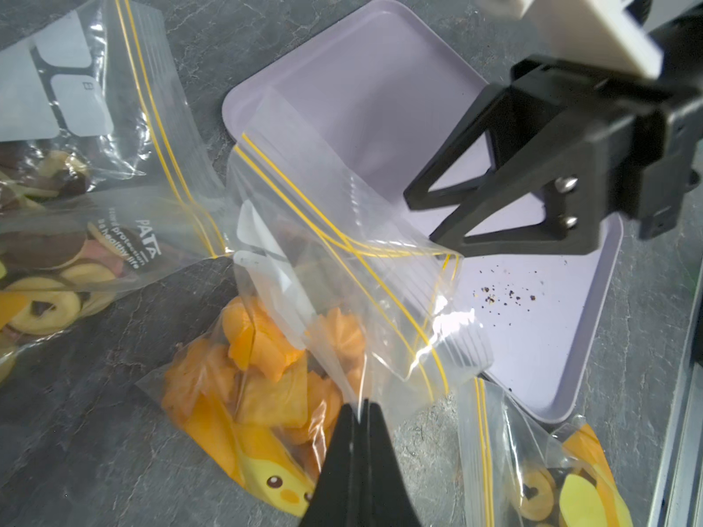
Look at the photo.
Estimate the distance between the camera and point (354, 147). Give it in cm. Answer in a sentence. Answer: It's roughly 27.3 centimeters from the lens.
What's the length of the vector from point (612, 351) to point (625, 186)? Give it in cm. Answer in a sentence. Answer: The distance is about 25.0 centimeters.
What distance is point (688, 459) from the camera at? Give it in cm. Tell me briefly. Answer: Roughly 28.3 centimeters from the viewpoint.
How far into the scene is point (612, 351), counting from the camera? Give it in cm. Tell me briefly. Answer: Approximately 29.5 centimeters.
